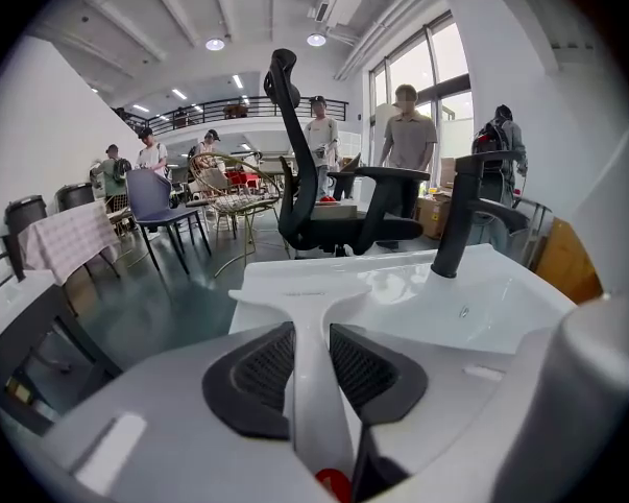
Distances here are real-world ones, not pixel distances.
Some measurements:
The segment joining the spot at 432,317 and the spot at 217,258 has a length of 1456 mm.
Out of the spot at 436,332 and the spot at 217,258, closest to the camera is the spot at 436,332.
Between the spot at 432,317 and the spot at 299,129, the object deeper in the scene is the spot at 299,129.
